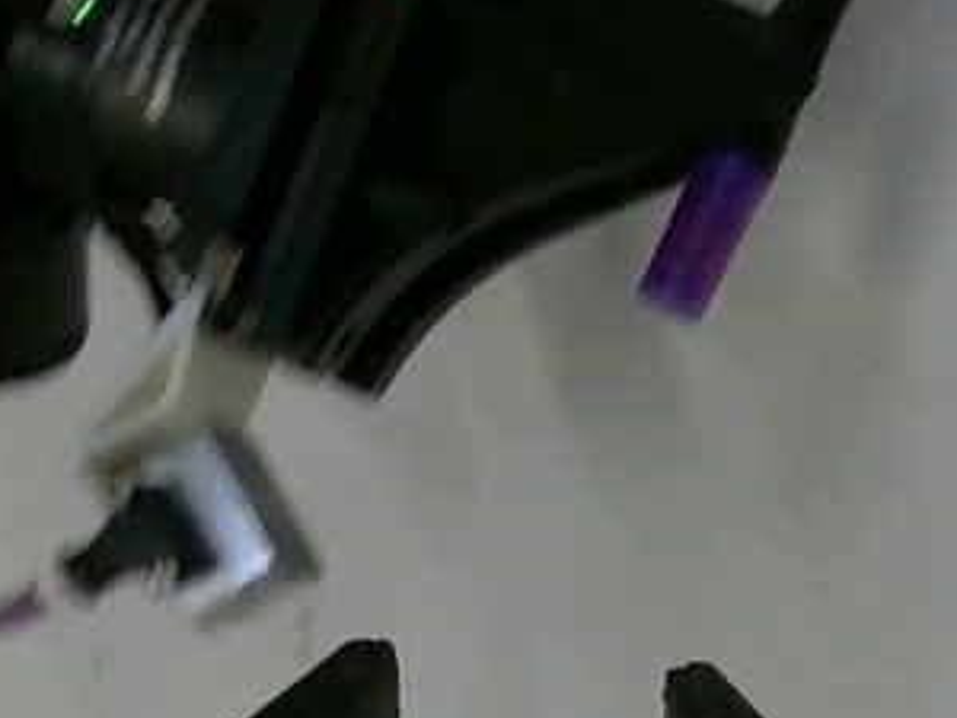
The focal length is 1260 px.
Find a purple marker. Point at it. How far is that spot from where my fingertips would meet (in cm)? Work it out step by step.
Where the fingertips would meet: pixel (523, 682), depth ~ 14.9 cm
Purple marker: pixel (725, 186), depth ~ 25.0 cm
Forward = object depth - fingertip depth = 25.0 - 14.9 = 10.1 cm
Right of the fingertips ~ 3.6 cm
Down from the fingertips ~ -8.7 cm
Distance = sqrt(forward**2 + right**2 + down**2) = sqrt(10.1**2 + 3.6**2 + (-8.7)**2) = 13.8 cm
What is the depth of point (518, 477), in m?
0.434
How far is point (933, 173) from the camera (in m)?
0.333
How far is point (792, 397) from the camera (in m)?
0.365
